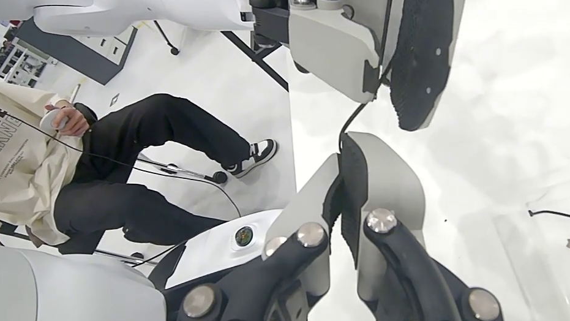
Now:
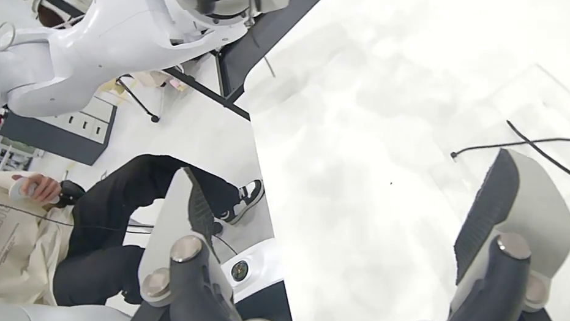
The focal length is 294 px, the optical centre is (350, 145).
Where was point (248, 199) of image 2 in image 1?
[258, 157]
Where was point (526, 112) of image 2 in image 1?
out of view
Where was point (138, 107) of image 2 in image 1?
[159, 35]
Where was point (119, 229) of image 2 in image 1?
[126, 164]
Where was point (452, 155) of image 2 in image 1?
[528, 213]
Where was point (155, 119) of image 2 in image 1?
[174, 51]
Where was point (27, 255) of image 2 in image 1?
[33, 171]
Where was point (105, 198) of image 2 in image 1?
[118, 131]
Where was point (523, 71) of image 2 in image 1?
out of view
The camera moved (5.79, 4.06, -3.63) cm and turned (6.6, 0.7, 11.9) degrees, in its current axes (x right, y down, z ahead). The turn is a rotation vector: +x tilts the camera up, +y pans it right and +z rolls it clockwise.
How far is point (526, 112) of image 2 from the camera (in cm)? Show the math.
In image 1: out of view, so can't triangulate
Depth ≈ 24.4 cm
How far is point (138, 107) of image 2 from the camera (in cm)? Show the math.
In image 1: (159, 35)
Lens distortion: too large to triangulate
Depth ≈ 273.9 cm
